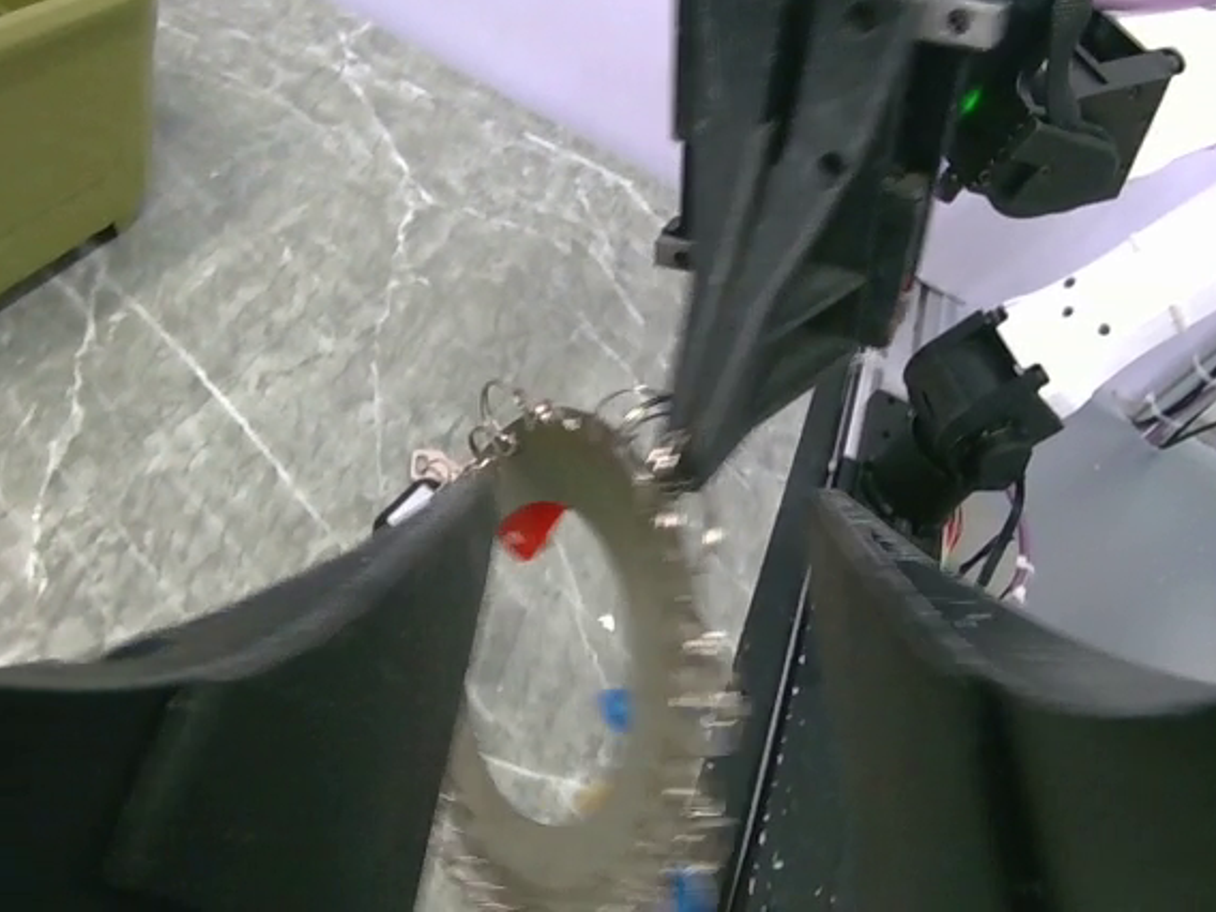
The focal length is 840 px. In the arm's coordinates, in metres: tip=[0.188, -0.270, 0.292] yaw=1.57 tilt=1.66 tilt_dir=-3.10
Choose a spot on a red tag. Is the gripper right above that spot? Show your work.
Red tag: pixel (538, 527)
Spot straight below the gripper: (421, 905)
Error right in the image ≈ -0.009 m, after correcting for the viewing angle (in raw pixels, the point is right of the landing spot)
Error up in the image ≈ 0.040 m
Image right, in the arm's axes = (cos(yaw), sin(yaw)) = (cos(1.57), sin(1.57)) = (0.001, 1.000)
Image up, in the arm's axes = (-sin(yaw), cos(yaw)) = (-1.000, 0.001)
Move = error right · image right + error up · image up = -0.009 · (0.001, 1.000) + 0.040 · (-1.000, 0.001) = (-0.040, -0.009) m
Goal = tip + move = (0.188, -0.270) + (-0.040, -0.009) = (0.148, -0.279) m
Length of the move = √((-0.040)² + (-0.009)²) = 0.041 m
Lined up (within 0.02 m)? 0.041 ≥ 0.02, so no
